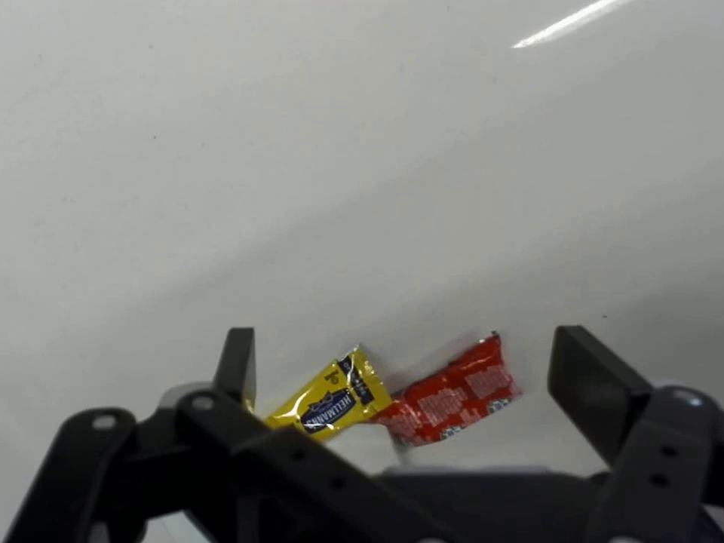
Input: To separate the yellow packet at (341,398) from the red sachet at (452,398) by inserting the gripper between them, on which side of the yellow packet at (341,398) does it enter in the image, left or right?
Output: Right
Input: If this image were mirrored top-to-bottom, would the yellow packet at (341,398) then be to the left or right of the red sachet at (452,398)?
Output: Left
